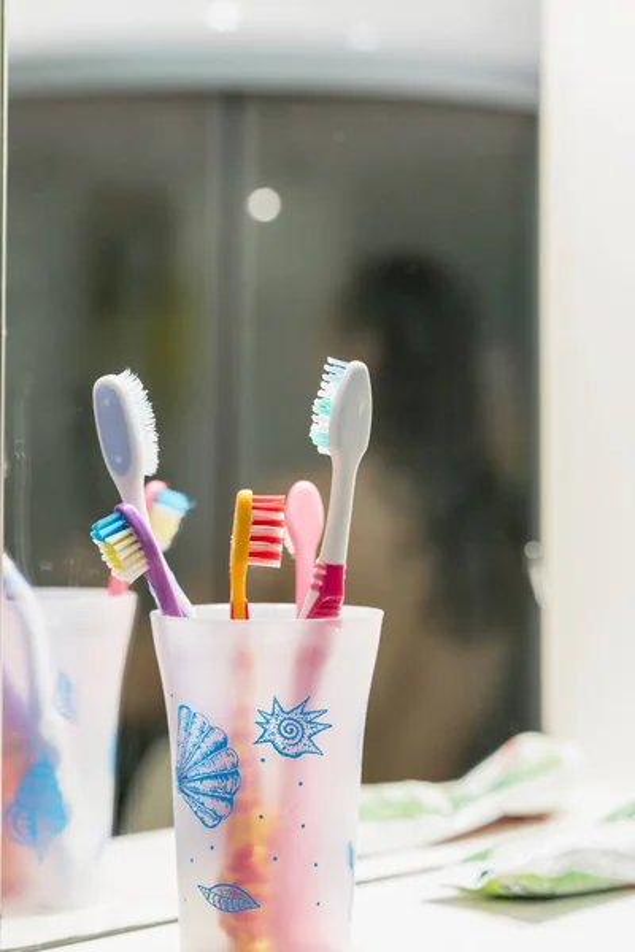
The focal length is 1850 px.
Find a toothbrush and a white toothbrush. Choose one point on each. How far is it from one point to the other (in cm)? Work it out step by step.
Toothbrush: pixel (250, 802), depth ≈ 55.4 cm
White toothbrush: pixel (345, 456), depth ≈ 56.9 cm
Gap across the image ≈ 10.7 cm
Depth gap = 56.9 - 55.4 = 1.5 cm
Distance = √(gap across the image² + depth gap²) = √(10.7² + 1.5²) = 10.8 cm
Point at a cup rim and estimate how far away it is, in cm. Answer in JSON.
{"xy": [269, 616], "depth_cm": 61.1}
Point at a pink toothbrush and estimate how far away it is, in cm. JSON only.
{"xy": [304, 533], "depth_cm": 62.2}
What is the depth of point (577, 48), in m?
0.85
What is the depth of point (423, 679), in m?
0.81
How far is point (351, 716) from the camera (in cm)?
56.9
